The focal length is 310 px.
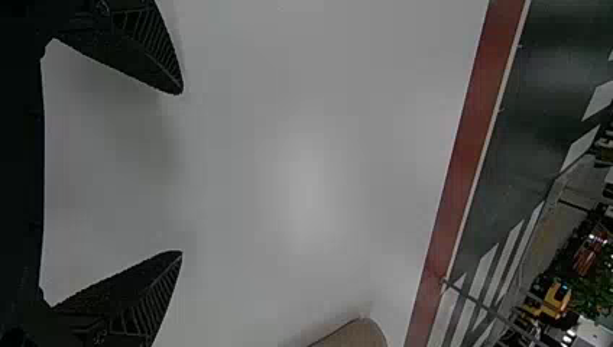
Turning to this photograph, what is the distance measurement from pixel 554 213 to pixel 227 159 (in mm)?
7684

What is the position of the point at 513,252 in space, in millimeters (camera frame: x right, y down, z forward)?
(3440, 1330, 5150)

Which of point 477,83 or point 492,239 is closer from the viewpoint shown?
point 477,83

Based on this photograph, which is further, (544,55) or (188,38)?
(544,55)

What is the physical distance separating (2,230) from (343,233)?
30.8 centimetres

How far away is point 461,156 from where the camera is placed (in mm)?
2513

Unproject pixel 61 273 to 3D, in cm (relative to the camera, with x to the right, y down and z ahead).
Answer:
(-14.8, 6.2, 18.7)

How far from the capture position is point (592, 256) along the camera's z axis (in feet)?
25.684

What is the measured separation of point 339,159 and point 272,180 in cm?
7.8

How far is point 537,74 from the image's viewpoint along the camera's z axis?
2.967 meters

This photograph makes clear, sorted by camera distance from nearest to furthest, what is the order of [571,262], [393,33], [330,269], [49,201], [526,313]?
1. [49,201]
2. [393,33]
3. [330,269]
4. [526,313]
5. [571,262]

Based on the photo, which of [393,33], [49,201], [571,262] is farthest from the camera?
[571,262]

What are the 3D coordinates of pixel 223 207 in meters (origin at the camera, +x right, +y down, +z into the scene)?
(-0.065, 0.028, 0.245)

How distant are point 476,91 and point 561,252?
842.0 centimetres

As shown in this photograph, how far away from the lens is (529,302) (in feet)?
22.616

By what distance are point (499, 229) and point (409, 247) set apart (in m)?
4.333

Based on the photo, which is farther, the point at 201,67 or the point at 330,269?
the point at 330,269

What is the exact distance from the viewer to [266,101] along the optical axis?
23.6 cm

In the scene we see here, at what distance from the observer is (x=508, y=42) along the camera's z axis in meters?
2.328

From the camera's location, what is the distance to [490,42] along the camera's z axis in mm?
2151

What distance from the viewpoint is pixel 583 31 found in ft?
11.149

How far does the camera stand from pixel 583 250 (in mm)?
8010

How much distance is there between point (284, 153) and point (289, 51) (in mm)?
82
